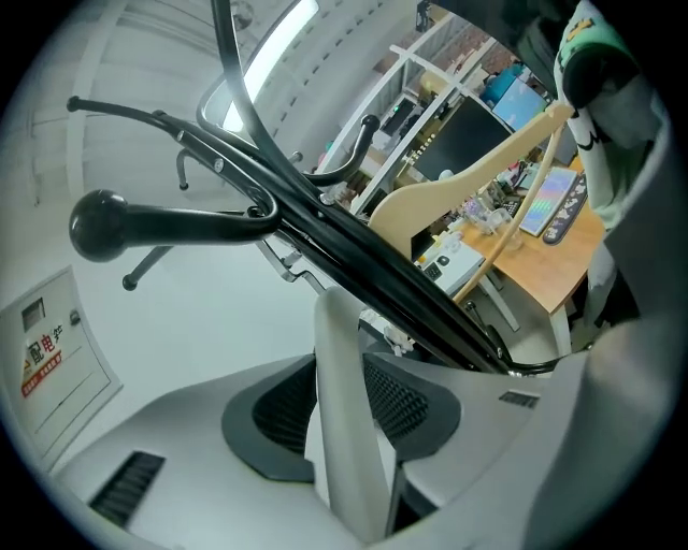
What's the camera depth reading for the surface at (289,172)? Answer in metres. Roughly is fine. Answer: 0.12 metres
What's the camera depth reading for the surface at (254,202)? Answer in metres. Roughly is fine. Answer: 0.12 metres
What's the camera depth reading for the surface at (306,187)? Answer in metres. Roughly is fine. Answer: 0.12 metres
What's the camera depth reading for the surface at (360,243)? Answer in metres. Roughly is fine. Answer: 0.13 metres
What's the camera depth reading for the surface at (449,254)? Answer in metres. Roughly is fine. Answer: 0.90 metres
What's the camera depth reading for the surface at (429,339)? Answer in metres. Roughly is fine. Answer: 0.14 metres
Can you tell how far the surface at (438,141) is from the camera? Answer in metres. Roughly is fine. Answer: 0.68 metres
